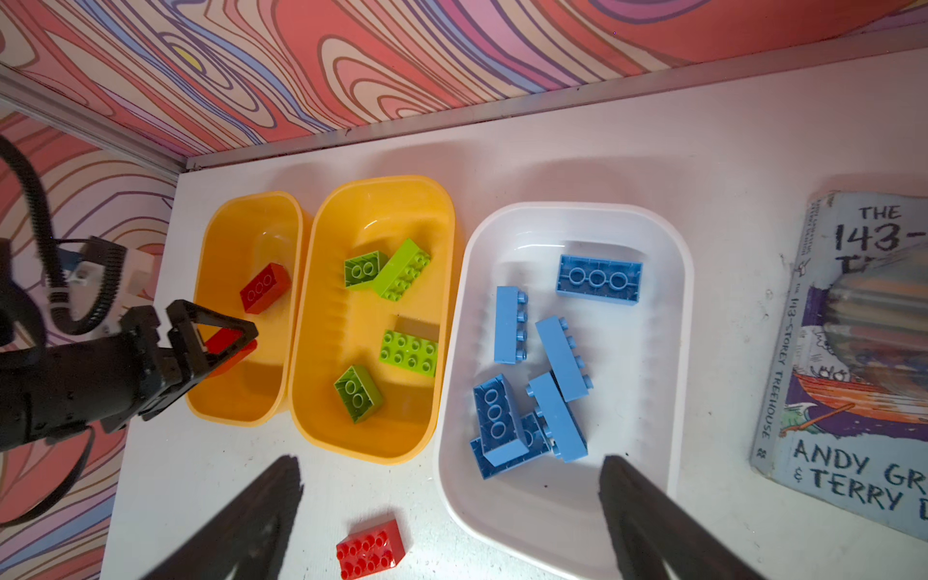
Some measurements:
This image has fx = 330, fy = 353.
Which side should I shove the book at <822, 445> from, right or left, so it slides out of the frame across the closer side edge? -> left
If the image were cropped to keep only x < width / 2, would the book at <822, 445> be cut out? -> yes
